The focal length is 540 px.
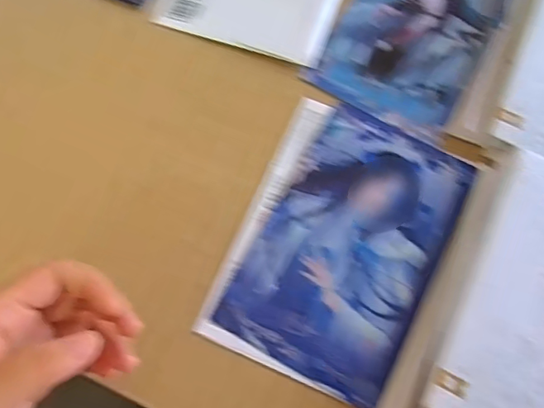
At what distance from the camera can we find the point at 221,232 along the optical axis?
0.345 meters

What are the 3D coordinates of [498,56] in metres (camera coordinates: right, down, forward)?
(0.166, -0.108, 0.385)

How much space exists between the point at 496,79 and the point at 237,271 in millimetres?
227

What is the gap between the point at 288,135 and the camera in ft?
1.215

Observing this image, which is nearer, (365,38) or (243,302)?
(243,302)

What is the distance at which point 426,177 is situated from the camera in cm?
36.2

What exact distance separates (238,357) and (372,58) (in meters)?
0.230

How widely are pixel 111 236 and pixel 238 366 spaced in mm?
111

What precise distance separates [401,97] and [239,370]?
0.216m

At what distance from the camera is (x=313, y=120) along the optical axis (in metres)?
0.375

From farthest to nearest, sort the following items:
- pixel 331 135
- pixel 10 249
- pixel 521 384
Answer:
pixel 331 135, pixel 10 249, pixel 521 384

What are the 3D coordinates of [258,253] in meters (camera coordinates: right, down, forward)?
(-0.008, 0.031, 0.341)

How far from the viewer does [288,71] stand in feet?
1.276

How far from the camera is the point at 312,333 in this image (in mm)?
326

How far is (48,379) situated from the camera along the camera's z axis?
0.798ft

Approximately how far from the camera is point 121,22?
1.295ft

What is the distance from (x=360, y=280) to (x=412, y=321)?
3.8 cm

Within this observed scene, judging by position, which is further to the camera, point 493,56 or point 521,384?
point 493,56

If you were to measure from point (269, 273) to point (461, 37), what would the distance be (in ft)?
0.769

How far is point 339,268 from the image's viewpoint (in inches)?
13.33

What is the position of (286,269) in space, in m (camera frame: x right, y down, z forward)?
(0.009, 0.040, 0.338)

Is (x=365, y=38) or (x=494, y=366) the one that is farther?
(x=365, y=38)

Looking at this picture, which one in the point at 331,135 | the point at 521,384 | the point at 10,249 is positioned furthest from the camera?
the point at 331,135
